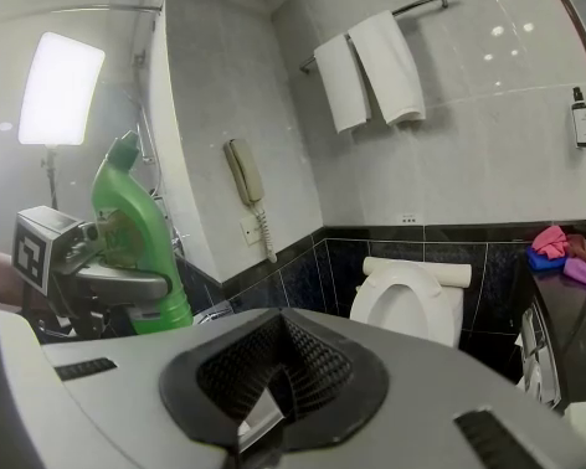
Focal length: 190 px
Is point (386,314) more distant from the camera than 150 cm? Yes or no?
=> no
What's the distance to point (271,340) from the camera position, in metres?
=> 0.102 m
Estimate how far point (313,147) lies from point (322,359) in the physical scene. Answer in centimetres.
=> 87.1 cm
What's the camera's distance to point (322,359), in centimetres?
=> 7.8 cm
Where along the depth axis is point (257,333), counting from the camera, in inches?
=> 3.6 in
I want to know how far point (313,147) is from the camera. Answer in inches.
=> 32.0 in
